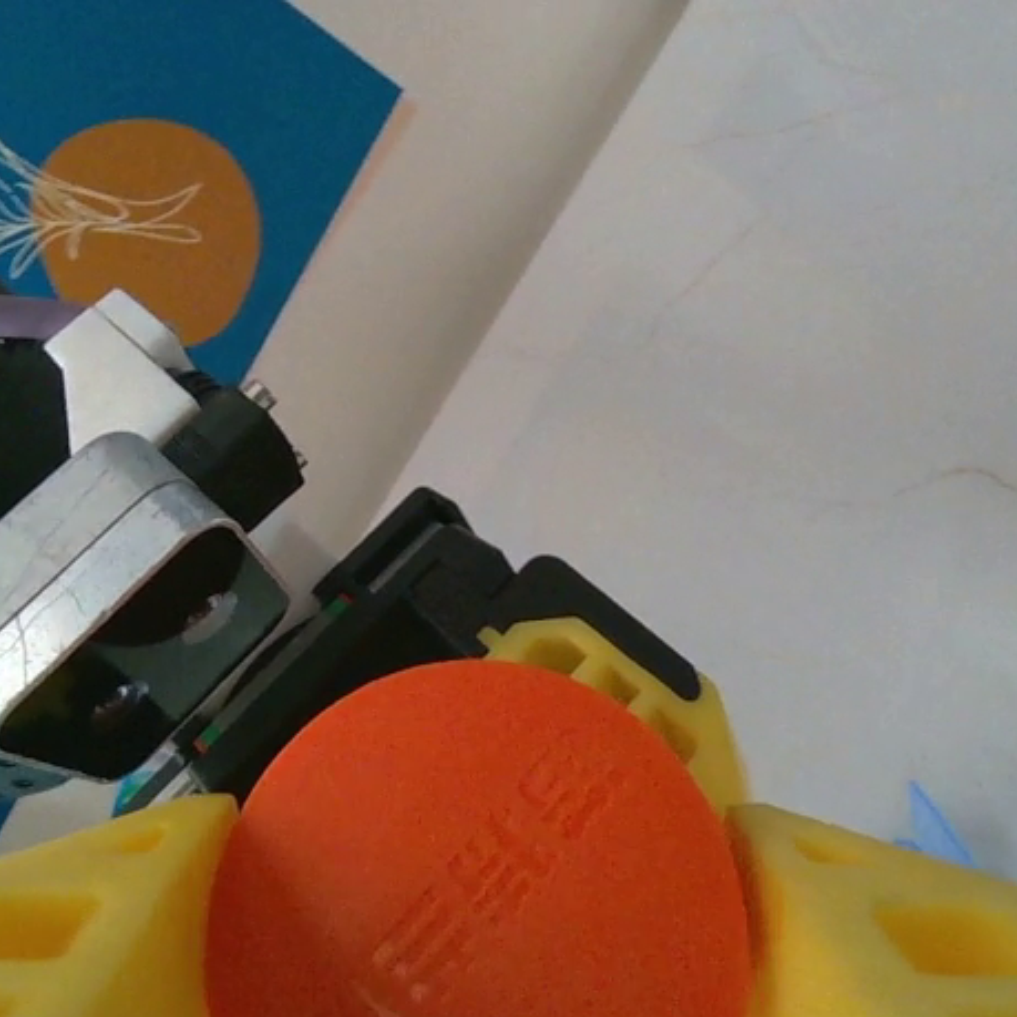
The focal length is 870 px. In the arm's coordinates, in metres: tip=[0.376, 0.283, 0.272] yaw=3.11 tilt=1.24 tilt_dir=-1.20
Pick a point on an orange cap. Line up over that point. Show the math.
Orange cap: pixel (479, 869)
Where the gripper would land: (484, 843)
Offset right in the image: about 0.011 m
Offset up in the image: about -0.006 m
Image right, in the arm's axes = (cos(yaw), sin(yaw)) = (cos(3.11), sin(3.11)) = (-1.000, 0.032)
Image up, in the arm's axes = (-sin(yaw), cos(yaw)) = (-0.032, -1.000)
Move = offset right * image right + offset up * image up = 0.011 * (-1.000, 0.032) + (-0.006) * (-0.032, -1.000) = (-0.011, 0.006) m
New position = tip + move = (0.376, 0.283) + (-0.011, 0.006) = (0.365, 0.289) m
Length of the move = sqrt((-0.011)^2 + 0.006^2) = 0.013 m
Lined up to begin with (within 0.02 m)? 0.013 < 0.02, so yes
